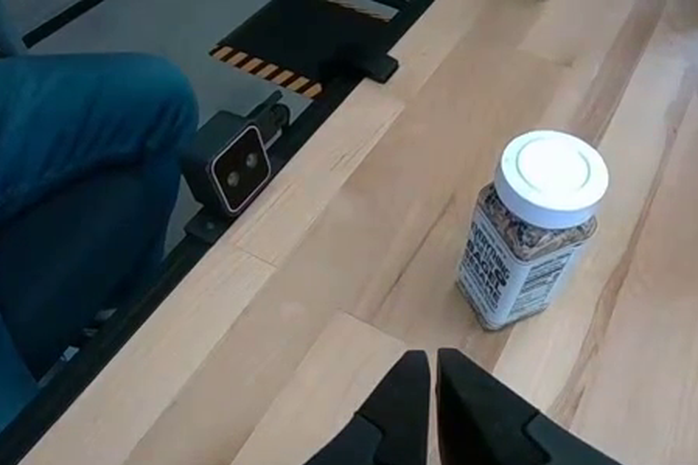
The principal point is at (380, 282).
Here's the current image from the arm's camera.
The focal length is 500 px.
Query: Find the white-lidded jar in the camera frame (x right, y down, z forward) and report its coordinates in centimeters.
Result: (6.3, -2.3, 20.8)
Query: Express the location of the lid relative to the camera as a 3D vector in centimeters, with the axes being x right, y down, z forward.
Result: (6.8, -3.9, 20.1)
